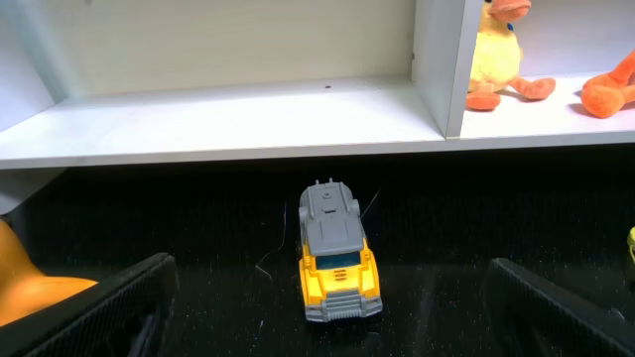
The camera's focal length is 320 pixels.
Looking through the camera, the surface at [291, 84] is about 456 millimeters away.
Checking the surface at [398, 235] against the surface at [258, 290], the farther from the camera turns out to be the surface at [398, 235].
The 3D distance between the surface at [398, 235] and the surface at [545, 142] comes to 155 millimeters.
